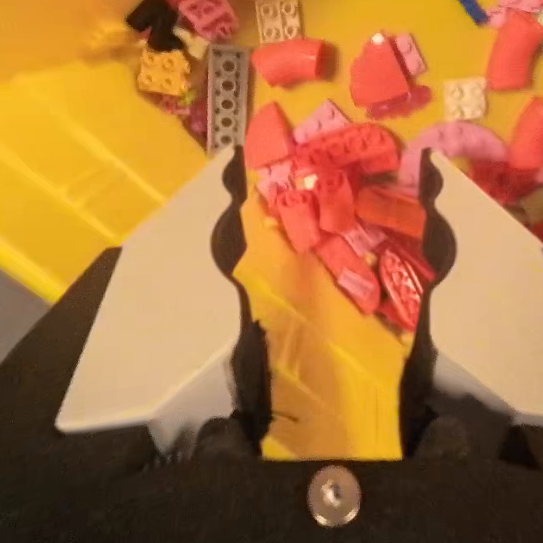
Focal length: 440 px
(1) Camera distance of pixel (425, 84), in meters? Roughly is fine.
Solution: 0.16 m.
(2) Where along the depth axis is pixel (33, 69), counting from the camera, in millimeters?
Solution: 152 mm.
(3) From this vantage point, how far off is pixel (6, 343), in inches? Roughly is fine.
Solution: 12 in.
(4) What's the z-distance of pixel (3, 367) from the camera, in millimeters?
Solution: 79 mm.
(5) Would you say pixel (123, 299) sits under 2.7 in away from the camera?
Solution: No.
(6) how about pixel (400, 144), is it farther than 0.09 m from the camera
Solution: Yes.
